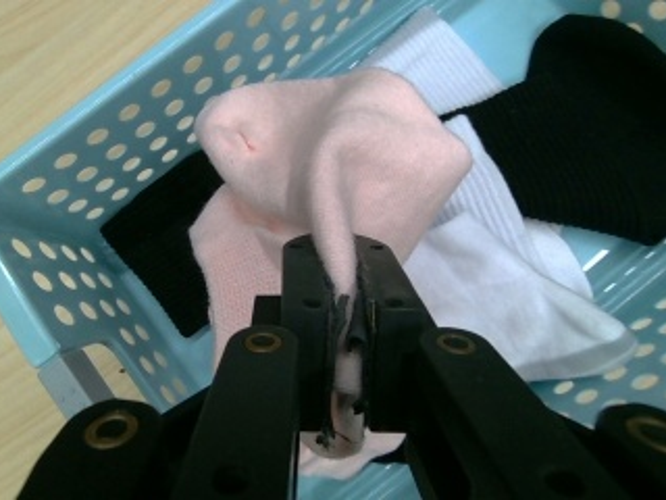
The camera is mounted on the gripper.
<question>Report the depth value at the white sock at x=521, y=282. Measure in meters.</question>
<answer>Along the camera's viewing axis, the white sock at x=521, y=282 is 0.199 m out.</answer>
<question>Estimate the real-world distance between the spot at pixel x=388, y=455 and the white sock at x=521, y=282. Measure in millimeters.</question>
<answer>The white sock at x=521, y=282 lies at a distance from the spot at pixel x=388, y=455 of about 99 mm.</answer>
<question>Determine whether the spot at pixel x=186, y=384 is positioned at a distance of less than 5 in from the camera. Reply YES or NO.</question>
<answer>NO.</answer>
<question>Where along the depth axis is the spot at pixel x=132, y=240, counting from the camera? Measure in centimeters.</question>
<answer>Looking through the camera, the spot at pixel x=132, y=240 is about 21.5 cm away.</answer>
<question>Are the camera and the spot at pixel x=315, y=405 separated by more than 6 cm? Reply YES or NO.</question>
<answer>YES.</answer>
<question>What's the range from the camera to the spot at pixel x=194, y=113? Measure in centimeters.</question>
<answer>In camera coordinates, the spot at pixel x=194, y=113 has a depth of 19.5 cm.</answer>
